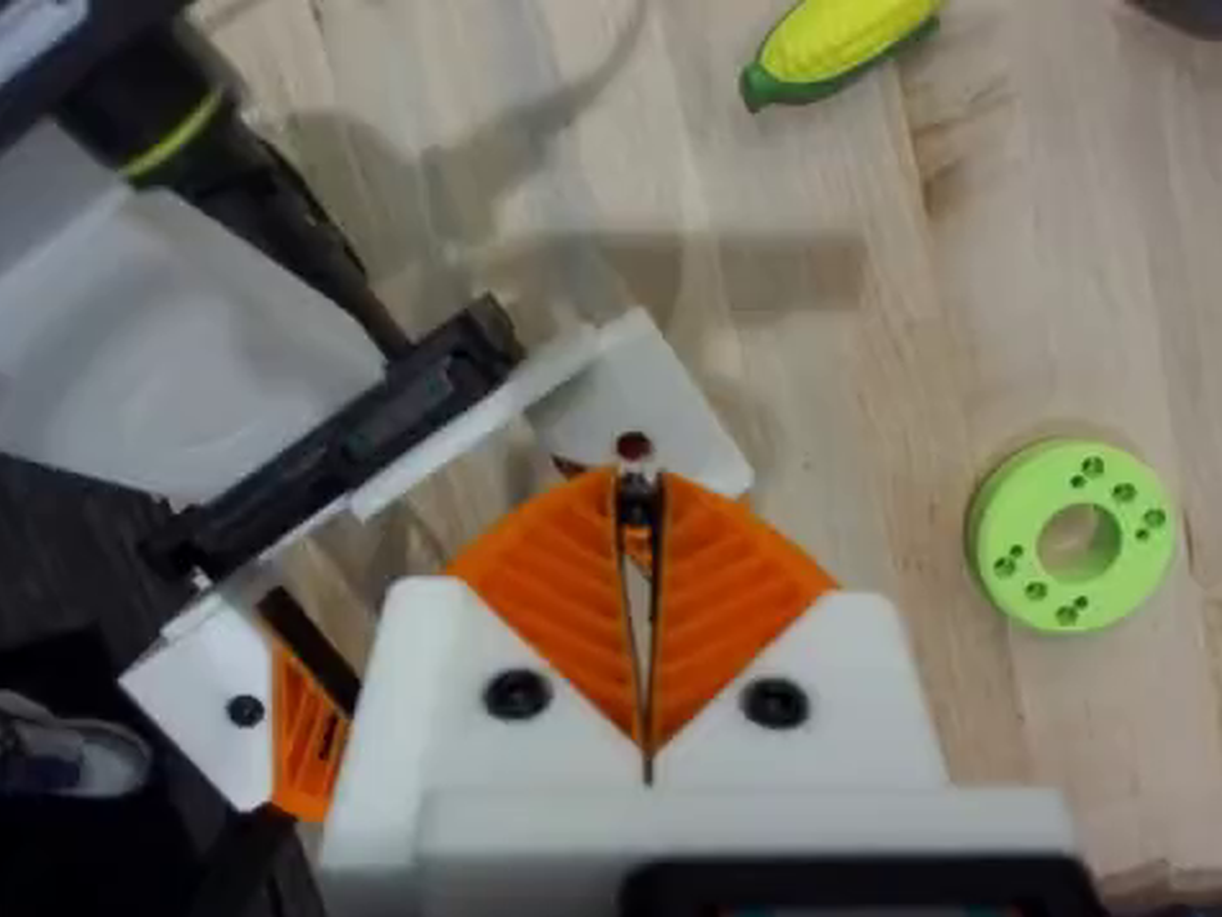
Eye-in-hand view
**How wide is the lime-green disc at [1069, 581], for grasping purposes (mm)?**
88 millimetres

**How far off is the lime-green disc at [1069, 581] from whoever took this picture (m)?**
0.421 metres

